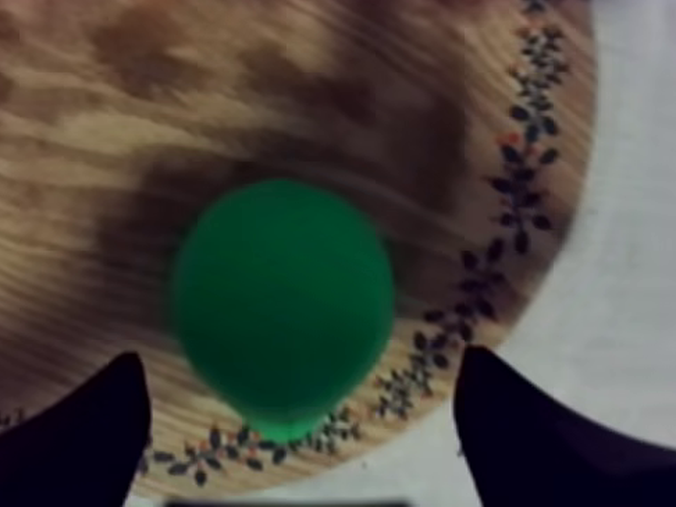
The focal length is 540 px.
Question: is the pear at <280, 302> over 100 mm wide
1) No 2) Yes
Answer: 1) No

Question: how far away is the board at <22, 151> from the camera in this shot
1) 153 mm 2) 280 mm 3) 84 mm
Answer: 1) 153 mm

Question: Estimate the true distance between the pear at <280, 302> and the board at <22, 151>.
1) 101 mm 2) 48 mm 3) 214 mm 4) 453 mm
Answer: 1) 101 mm

